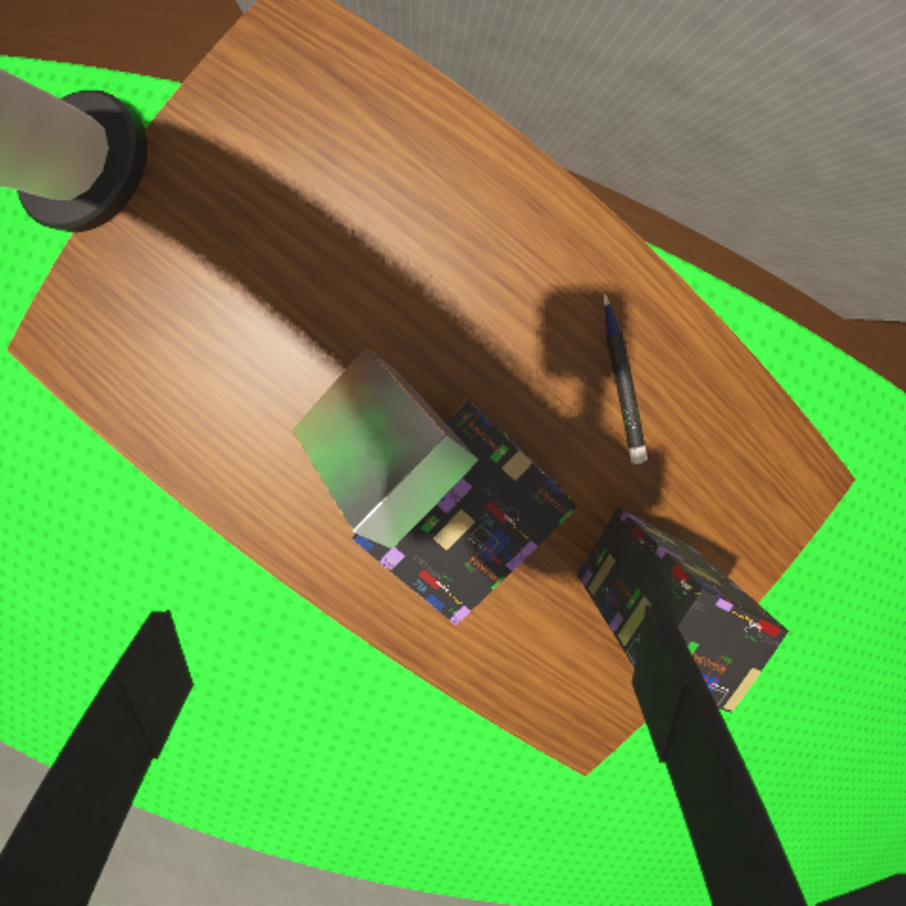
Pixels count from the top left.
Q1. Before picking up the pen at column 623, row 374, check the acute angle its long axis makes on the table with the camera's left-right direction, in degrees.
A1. 76°

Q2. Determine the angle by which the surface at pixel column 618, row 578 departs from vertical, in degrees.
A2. 0°

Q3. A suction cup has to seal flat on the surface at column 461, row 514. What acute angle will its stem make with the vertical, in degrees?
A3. 0°

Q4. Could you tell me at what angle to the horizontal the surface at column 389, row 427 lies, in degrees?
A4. 49°

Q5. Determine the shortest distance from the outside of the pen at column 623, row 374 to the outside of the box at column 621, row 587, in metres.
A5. 0.029 m

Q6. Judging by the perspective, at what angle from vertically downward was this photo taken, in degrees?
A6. 13°

